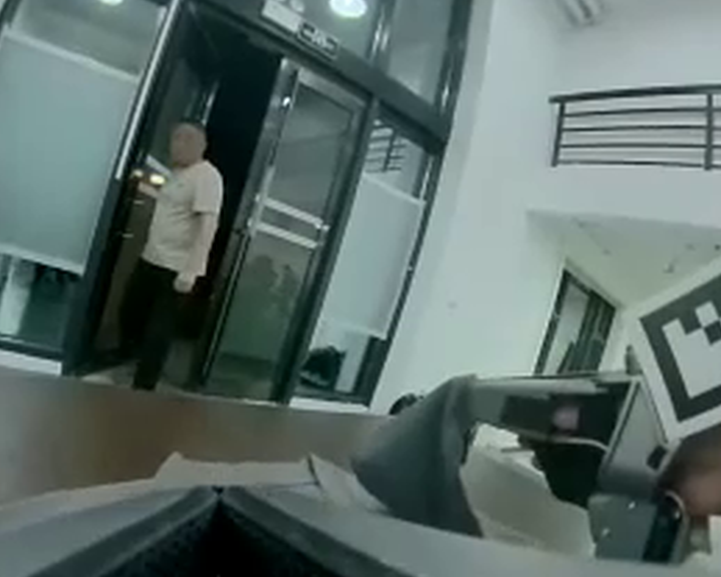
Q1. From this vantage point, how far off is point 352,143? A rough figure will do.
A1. Relative to the camera, point 352,143 sits at a depth of 3.2 metres.

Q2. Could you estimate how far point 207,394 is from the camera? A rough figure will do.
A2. From where the picture was taken, point 207,394 is about 2.8 metres away.

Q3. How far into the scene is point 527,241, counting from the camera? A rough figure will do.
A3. Along the camera's viewing axis, point 527,241 is 4.5 metres out.

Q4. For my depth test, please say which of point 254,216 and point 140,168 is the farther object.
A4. Given point 254,216 and point 140,168, the farther one from the lens is point 254,216.

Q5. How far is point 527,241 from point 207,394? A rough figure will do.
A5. Measured point to point, point 527,241 and point 207,394 are 3.5 metres apart.

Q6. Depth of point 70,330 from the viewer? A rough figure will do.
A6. From where the picture was taken, point 70,330 is about 2.0 metres away.

